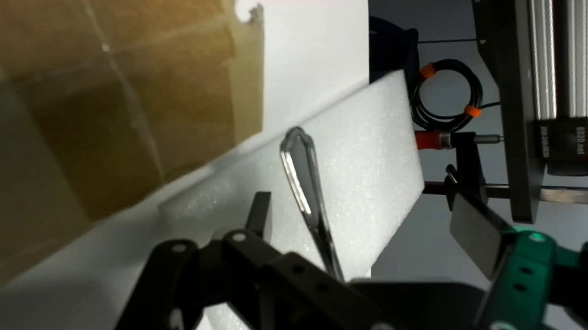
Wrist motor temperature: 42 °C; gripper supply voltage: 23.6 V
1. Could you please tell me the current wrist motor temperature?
The wrist motor temperature is 42 °C.
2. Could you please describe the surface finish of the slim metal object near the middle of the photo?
Shiny and reflective
3. Checking: how far is the point at (x=336, y=231) from my camera right now?
about 20.6cm
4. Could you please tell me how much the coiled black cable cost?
Can't tell from the photo
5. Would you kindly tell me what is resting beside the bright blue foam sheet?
The foam sheet is actually white rather than bright blue, and the brown material is beside it.
